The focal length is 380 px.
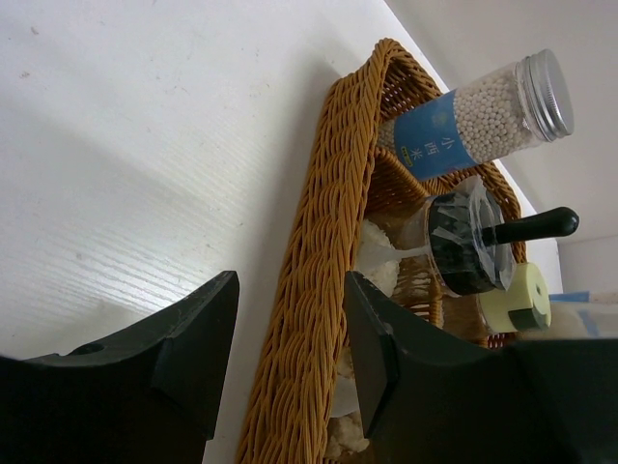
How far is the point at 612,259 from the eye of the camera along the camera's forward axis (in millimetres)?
789

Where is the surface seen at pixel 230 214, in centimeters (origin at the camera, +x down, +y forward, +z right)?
(-1.5, 23.5, -4.5)

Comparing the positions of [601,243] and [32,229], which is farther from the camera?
[601,243]

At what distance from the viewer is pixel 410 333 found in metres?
0.084

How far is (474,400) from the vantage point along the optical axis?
4.6 cm

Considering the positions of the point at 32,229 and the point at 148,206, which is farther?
the point at 148,206

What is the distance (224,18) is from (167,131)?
0.359ft

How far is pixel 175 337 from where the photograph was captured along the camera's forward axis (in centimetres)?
8.3

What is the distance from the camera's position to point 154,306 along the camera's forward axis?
0.627ft

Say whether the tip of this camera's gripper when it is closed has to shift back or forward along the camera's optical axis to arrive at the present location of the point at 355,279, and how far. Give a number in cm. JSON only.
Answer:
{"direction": "back", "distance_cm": 2.0}

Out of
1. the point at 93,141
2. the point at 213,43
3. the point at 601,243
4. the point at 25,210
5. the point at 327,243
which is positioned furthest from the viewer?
the point at 601,243

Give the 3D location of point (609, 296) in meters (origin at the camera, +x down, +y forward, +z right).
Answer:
(0.077, 0.485, 0.401)

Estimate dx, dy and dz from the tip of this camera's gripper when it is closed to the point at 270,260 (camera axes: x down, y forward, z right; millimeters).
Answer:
(-1, 100, -16)

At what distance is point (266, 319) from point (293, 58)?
213mm

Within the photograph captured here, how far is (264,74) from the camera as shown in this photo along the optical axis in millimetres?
282

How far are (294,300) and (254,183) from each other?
0.083 metres

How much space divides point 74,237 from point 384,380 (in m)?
0.157

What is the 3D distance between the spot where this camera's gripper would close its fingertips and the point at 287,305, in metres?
0.086

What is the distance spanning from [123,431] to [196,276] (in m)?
0.151

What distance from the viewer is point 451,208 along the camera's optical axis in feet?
0.669

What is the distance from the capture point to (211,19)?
0.846ft

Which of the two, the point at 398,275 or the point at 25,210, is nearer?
the point at 25,210

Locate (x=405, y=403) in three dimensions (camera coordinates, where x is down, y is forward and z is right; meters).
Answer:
(0.029, 0.065, 0.018)

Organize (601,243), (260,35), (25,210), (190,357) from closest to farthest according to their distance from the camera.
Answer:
(190,357), (25,210), (260,35), (601,243)

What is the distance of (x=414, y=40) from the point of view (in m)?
0.499

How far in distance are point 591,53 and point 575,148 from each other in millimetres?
185

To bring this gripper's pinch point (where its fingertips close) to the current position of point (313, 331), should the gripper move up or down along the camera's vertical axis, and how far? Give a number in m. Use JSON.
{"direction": "down", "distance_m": 0.033}
